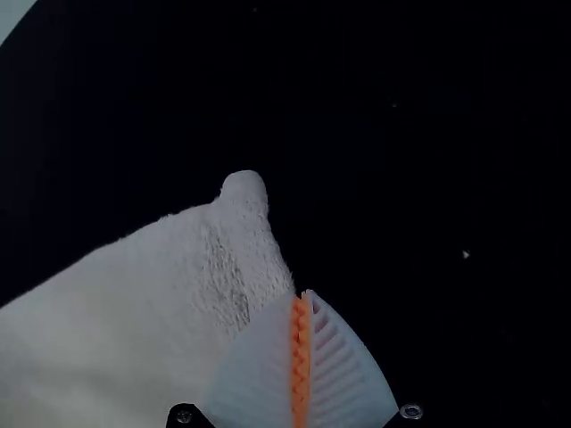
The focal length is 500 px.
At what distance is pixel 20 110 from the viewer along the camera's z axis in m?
0.373

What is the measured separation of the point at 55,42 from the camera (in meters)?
0.354

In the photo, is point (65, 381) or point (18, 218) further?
point (18, 218)

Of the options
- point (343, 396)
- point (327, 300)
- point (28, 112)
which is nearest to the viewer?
point (343, 396)

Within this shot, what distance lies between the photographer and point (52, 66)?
0.349m

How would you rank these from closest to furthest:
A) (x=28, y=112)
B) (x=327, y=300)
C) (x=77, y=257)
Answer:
(x=327, y=300) → (x=77, y=257) → (x=28, y=112)

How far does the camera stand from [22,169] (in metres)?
0.353

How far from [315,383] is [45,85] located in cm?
35.4

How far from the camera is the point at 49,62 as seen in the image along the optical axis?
1.159ft

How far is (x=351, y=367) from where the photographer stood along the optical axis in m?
0.115

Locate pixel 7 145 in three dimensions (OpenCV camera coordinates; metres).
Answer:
(-0.265, -0.072, 0.381)

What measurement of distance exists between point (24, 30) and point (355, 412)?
0.492 metres

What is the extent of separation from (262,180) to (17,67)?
35.2cm

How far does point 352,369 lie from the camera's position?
115 mm

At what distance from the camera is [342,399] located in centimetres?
10.9

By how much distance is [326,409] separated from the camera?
0.351ft

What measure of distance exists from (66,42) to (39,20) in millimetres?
96

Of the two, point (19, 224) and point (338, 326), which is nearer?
point (338, 326)

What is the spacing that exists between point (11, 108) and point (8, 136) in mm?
32

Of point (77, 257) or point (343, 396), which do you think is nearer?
point (343, 396)

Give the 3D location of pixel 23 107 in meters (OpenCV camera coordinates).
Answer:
(-0.243, -0.105, 0.371)

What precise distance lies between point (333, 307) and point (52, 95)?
0.288m

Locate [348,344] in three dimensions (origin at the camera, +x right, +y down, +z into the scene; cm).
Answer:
(1.4, 3.1, 12.1)
